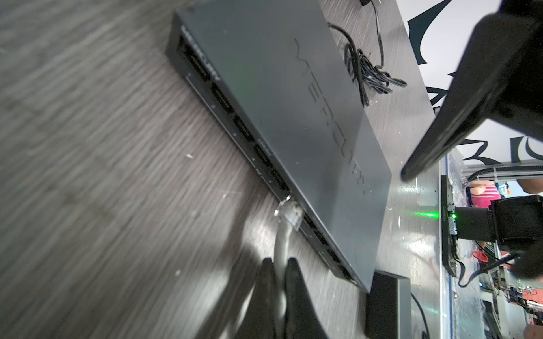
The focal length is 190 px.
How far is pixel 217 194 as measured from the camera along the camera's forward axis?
90 mm

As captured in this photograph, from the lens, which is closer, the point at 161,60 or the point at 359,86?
the point at 161,60

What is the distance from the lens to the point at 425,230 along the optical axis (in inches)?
12.59

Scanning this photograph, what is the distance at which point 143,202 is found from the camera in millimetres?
71

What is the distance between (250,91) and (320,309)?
13.6cm

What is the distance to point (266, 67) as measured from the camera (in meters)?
0.086

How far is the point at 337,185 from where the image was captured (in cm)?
11.3

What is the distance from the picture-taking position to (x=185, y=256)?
78 mm

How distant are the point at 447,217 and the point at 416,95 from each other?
0.247m

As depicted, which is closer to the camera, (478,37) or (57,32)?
(57,32)

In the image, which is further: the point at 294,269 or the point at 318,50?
the point at 318,50

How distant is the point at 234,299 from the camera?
0.292 feet

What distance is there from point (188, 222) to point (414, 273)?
311 millimetres

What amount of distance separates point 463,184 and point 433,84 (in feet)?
1.147

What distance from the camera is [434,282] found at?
31.8 centimetres

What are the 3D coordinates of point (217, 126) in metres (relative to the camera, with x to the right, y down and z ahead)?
(-0.030, -0.016, 0.094)

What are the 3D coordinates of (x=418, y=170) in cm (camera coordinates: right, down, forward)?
(7.7, 0.4, 10.5)
